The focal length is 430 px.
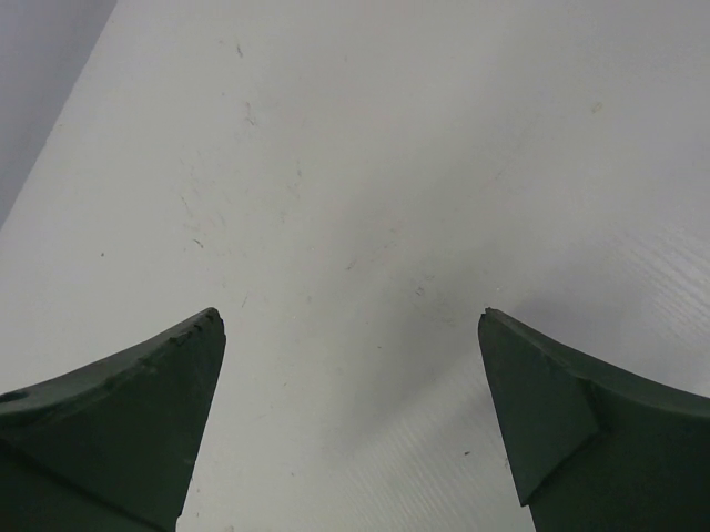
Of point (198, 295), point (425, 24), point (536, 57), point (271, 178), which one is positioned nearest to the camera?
point (536, 57)

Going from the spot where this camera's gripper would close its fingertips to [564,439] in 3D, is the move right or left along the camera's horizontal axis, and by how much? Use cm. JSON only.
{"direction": "right", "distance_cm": 4.6}

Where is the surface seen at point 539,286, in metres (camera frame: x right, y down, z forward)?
(0.087, 0.008, 0.205)

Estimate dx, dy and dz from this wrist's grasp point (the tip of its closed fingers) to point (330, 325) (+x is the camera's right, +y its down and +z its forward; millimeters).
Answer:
(-15, 17, 115)

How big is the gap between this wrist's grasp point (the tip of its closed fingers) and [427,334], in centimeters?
9.3

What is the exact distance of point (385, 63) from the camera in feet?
0.856

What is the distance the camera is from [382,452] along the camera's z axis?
0.785ft

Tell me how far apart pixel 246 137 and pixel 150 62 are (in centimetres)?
16.3

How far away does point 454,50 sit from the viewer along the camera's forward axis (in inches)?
9.38

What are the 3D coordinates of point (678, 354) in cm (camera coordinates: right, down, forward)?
(13.2, 3.5, 17.5)

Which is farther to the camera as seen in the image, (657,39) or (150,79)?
(150,79)

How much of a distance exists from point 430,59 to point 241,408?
25.3cm

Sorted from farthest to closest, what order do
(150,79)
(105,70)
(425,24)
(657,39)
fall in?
(105,70)
(150,79)
(425,24)
(657,39)

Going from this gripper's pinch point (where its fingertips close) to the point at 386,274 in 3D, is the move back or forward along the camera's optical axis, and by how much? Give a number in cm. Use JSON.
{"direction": "forward", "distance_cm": 9.8}

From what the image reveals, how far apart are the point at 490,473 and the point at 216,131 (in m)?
0.300

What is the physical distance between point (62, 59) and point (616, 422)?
0.585 metres

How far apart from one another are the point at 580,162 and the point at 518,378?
13.1 centimetres

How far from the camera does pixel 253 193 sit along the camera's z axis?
309 millimetres

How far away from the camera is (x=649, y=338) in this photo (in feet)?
0.592

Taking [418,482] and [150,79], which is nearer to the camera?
[418,482]

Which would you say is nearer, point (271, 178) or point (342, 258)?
point (342, 258)

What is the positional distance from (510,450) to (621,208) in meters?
0.127

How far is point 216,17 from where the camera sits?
1.145 feet

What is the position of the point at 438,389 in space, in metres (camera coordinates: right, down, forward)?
(0.043, 0.063, 0.226)

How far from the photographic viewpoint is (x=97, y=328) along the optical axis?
39.9cm

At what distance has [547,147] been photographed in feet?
0.684

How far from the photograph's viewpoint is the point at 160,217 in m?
0.363
